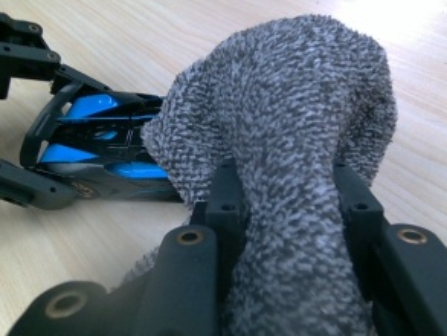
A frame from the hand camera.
| real distance the car at (101,135) to the cloth at (287,97) | 13.6 centimeters. |
| real distance point (337,4) to point (226,238) | 28.4 centimeters. |
| real distance point (348,4) to point (178,105) | 25.6 centimeters. |
